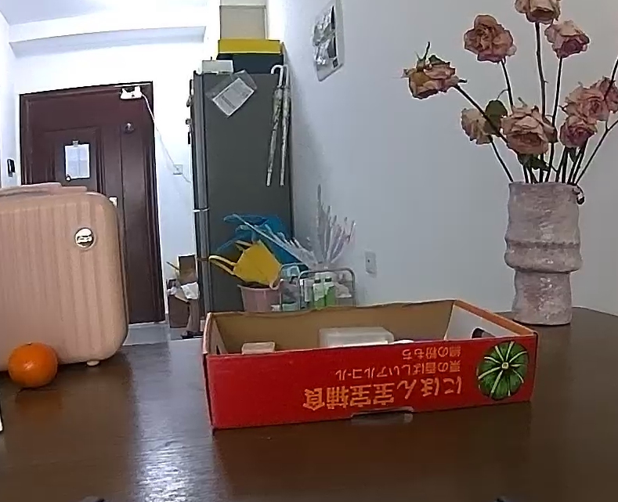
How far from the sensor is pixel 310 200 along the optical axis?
10.215 ft

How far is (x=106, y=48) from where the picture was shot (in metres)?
4.73

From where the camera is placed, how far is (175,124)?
493.4cm

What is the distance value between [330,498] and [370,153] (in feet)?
6.59

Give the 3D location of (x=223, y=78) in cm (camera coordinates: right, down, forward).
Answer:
(-49.6, -103.7, 335.7)

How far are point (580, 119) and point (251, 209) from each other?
2749 millimetres

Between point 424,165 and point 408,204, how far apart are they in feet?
0.60

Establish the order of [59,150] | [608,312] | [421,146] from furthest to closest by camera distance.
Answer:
[59,150], [421,146], [608,312]

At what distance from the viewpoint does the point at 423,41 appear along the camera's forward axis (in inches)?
69.44

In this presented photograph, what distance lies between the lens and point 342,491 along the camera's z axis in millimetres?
385

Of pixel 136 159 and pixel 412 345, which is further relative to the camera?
pixel 136 159

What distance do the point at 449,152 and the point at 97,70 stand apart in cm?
399.6

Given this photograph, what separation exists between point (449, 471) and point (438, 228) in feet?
4.68

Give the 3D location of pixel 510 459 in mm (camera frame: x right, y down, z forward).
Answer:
(160, 159, 420)

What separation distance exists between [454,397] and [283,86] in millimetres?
3106

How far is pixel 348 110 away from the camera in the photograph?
2497 millimetres

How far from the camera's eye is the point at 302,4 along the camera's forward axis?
302.0 cm

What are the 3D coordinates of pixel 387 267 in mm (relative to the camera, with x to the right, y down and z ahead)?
(293, 59, 2183)

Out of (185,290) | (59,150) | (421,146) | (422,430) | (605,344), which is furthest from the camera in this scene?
(59,150)

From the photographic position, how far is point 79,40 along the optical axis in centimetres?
457.7

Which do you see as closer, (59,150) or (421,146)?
(421,146)

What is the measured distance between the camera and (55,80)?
15.191 feet

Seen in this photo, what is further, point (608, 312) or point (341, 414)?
point (608, 312)
